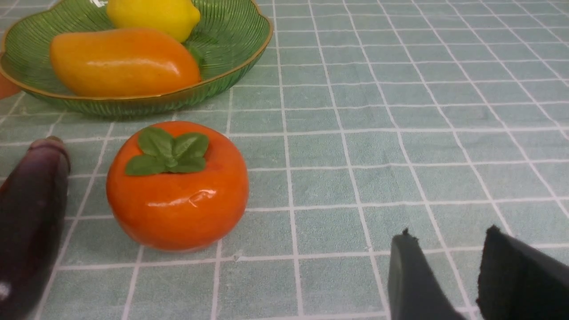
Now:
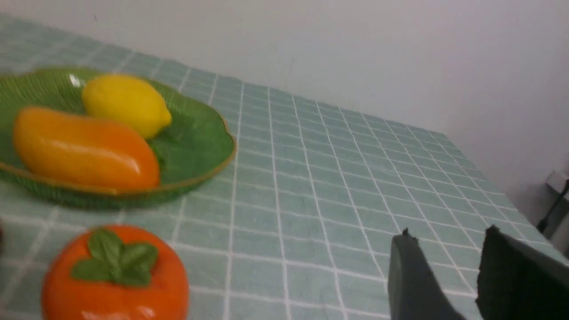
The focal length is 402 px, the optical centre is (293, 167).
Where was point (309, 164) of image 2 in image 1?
[357, 30]
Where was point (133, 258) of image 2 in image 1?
[185, 148]
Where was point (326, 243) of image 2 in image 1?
[385, 105]
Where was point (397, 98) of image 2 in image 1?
out of view
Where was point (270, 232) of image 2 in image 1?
[323, 107]
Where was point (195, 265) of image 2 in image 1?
[254, 151]
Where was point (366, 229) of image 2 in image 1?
[429, 83]
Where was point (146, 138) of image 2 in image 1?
[182, 41]
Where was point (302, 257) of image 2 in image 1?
[361, 124]
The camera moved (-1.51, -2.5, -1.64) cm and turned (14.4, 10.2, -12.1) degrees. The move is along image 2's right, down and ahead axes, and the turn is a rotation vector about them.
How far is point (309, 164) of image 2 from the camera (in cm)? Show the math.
Match in image 1: (357, 30)
Lens distortion: small
Without the rotation = (357, 30) rotated by (-14.4, -10.2, 12.1) degrees = (299, 145)
Shift in y = 145 - 164 = -19 px
Pixels from centre = 145 - 167 = -22 px
Depth = (focal length · move down - pixels from centre · move ahead) / shift = (402 · (-2.5) - (-22) · (-1.64)) / (-19) = (-1005 - 36.08) / (-19) = -1041.08 / (-19) = 54.8 cm
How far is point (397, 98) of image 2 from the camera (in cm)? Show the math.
Match in image 1: out of view, so can't triangulate
Estimated depth ≈ 76.7 cm
